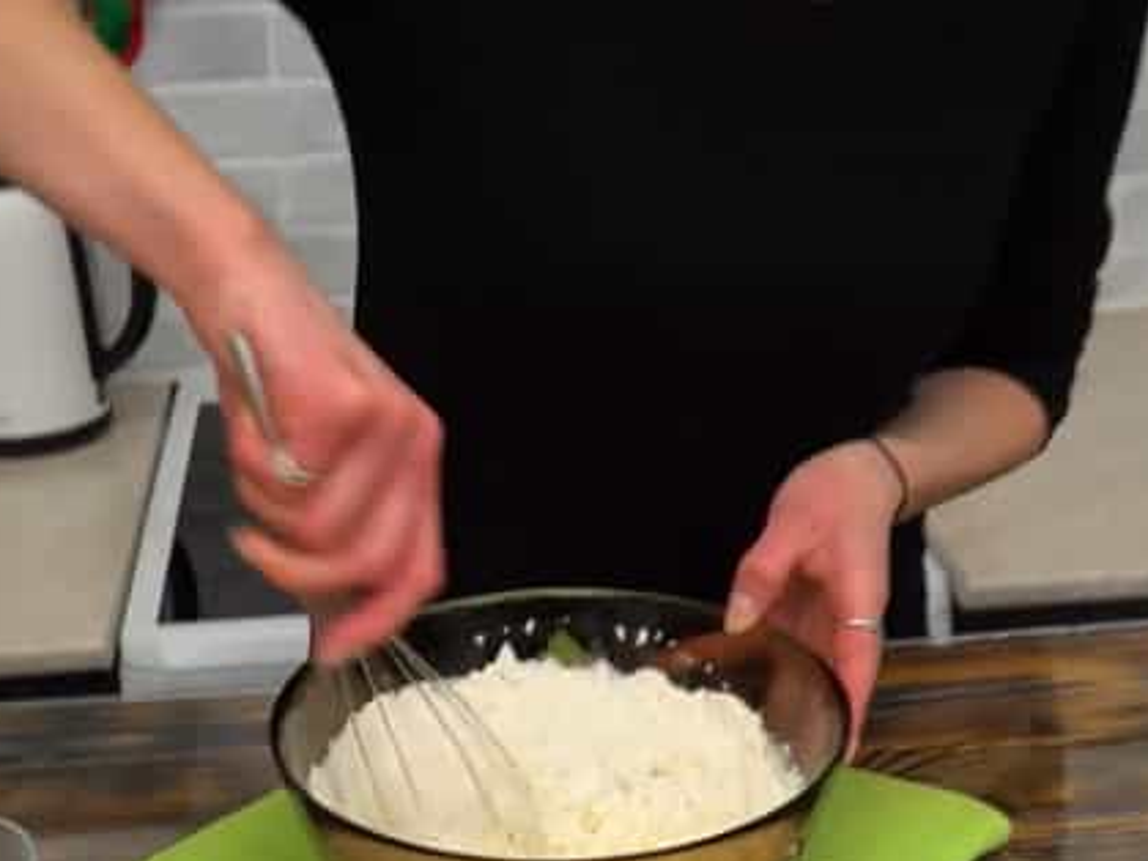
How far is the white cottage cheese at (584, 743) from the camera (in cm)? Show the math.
Edge pixels: (339, 730), (805, 789)
Physical size: about 22.3 cm
Size in pixels = sqrt((805 - 339)^2 + (789 - 730)^2) = 470 px
Focal length: about 1950 px
Depth = focal length * physical size / size in pixels = 1950 * 22.3 / 470 = 92.5 cm
